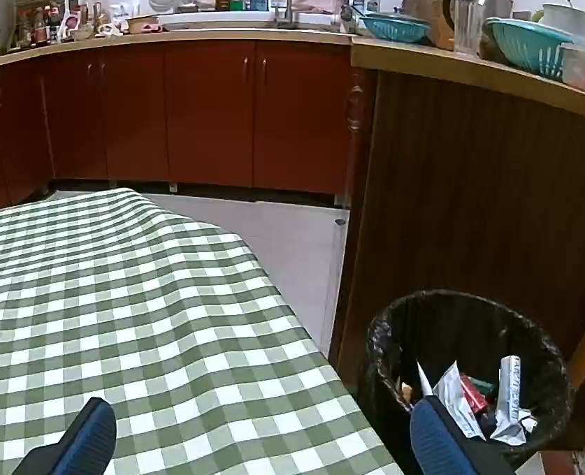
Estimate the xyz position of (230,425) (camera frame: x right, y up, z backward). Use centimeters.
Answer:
(-3.5, -10.7, -22.7)

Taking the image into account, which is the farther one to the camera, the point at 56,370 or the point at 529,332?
the point at 529,332

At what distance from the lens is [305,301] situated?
1342mm

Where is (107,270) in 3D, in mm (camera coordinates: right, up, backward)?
(-170, -28, -371)

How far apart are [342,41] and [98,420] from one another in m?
1.73

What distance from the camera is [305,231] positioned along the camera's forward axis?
1749mm

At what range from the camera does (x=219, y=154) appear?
6.099 ft

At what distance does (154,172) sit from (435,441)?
1.99 meters

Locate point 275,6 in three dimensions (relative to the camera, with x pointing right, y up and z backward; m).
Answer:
(-0.069, 1.220, -2.033)

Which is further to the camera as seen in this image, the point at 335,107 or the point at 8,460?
the point at 335,107

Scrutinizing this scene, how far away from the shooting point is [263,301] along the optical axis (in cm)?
34.1

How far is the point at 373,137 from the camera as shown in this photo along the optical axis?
666 mm

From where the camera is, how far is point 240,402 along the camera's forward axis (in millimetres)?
245

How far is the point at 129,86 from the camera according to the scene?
1.73 meters

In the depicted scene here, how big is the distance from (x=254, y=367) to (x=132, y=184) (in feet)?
6.32

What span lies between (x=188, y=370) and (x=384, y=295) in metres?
0.59

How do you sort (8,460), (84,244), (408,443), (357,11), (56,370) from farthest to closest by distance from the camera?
(357,11) → (84,244) → (408,443) → (56,370) → (8,460)

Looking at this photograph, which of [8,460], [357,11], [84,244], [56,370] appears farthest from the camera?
[357,11]

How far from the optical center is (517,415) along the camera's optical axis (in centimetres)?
36.8

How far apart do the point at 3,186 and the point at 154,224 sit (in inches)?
62.88

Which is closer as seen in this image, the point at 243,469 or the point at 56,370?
the point at 243,469

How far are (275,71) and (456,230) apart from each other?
3.964ft

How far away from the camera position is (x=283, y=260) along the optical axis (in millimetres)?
1538
